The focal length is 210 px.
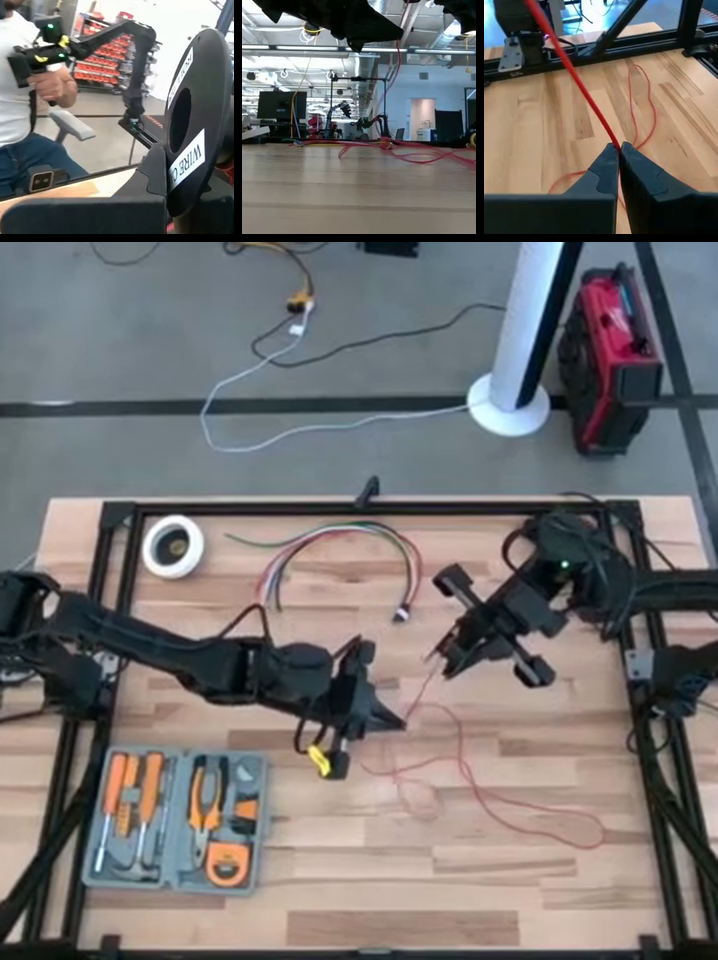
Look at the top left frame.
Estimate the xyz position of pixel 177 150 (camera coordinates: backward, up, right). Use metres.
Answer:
(-0.084, -0.014, 0.025)

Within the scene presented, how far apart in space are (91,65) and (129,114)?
119.28 inches

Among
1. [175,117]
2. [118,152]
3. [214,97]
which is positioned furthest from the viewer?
[118,152]

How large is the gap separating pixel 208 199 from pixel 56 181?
50.1 centimetres

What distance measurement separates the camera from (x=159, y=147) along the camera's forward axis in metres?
0.095

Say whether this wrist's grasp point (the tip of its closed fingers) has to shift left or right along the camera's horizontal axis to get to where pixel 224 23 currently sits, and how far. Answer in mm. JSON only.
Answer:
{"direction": "right", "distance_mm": 281}

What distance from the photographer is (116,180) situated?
0.588 metres

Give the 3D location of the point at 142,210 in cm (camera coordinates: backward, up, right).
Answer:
(-3.4, -1.5, 0.4)

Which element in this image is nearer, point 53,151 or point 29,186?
point 29,186

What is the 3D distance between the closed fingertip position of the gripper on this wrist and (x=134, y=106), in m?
0.759

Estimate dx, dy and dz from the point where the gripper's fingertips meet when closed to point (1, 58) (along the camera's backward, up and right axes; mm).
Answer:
(-561, 190, -361)

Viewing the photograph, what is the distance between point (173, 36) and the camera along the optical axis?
13.616ft

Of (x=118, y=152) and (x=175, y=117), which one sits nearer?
(x=175, y=117)

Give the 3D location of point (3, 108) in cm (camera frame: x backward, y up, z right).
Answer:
(-73.4, 2.9, -36.1)

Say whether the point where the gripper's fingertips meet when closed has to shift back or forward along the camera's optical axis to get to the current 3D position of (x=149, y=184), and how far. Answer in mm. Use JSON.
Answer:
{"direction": "back", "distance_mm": 43}

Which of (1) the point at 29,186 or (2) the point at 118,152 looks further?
(2) the point at 118,152

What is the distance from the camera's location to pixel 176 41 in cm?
414.8

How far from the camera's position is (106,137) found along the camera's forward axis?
2584 millimetres

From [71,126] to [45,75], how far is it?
475mm

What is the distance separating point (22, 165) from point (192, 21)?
13.688 feet

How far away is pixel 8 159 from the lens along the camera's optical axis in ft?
2.457

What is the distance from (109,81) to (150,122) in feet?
10.449

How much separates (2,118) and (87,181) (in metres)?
0.386

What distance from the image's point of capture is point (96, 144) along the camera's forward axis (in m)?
2.379

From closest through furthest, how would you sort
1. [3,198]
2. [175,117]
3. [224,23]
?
1. [175,117]
2. [3,198]
3. [224,23]

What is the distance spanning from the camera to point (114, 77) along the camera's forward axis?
4.031 m

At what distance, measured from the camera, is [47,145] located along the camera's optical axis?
86.9 cm
